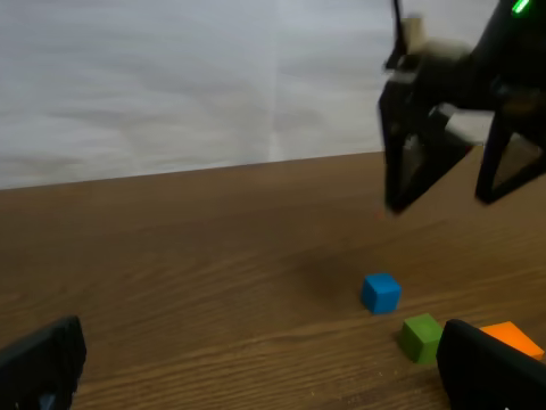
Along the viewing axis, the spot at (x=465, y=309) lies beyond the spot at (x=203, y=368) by 7.9 cm.
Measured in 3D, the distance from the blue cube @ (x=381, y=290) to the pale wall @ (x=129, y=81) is 45.8 cm.
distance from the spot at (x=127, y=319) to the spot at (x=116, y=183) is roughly 30.9 cm
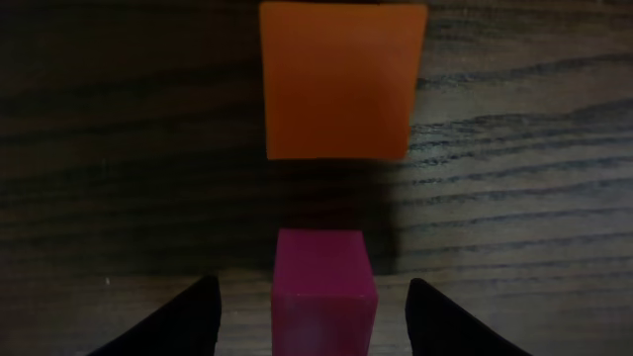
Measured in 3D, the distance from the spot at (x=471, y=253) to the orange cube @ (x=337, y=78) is 8.0 cm.
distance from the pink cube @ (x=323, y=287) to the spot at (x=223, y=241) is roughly 3.9 cm
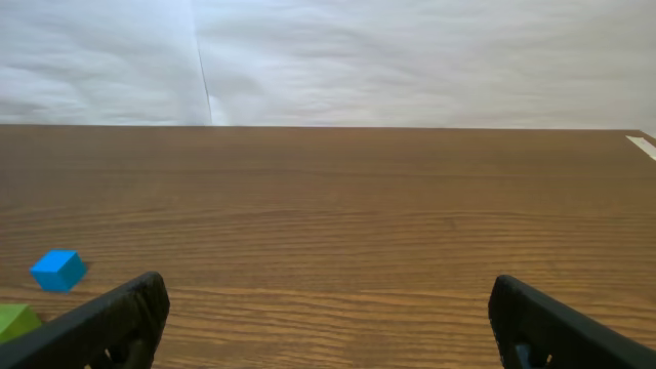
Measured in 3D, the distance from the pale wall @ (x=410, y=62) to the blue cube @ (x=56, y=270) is 54.9 cm.
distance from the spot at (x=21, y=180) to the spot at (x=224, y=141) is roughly 29.0 cm
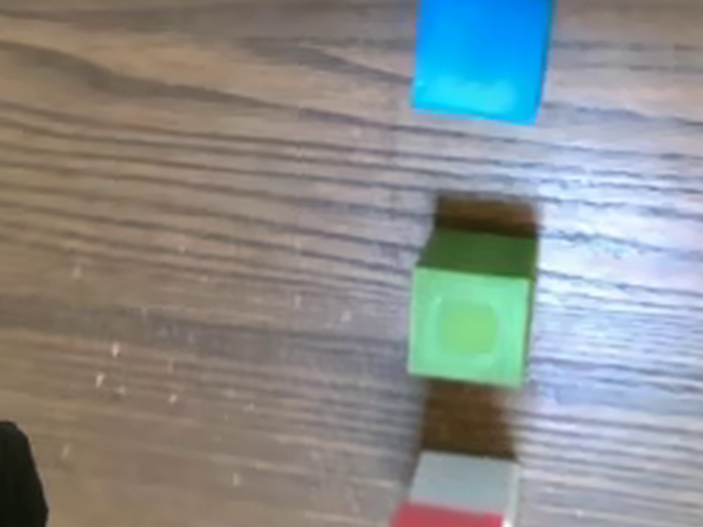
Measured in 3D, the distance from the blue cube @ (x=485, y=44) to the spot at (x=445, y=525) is 10.9 cm.
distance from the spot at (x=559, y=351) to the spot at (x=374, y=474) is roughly 6.2 cm
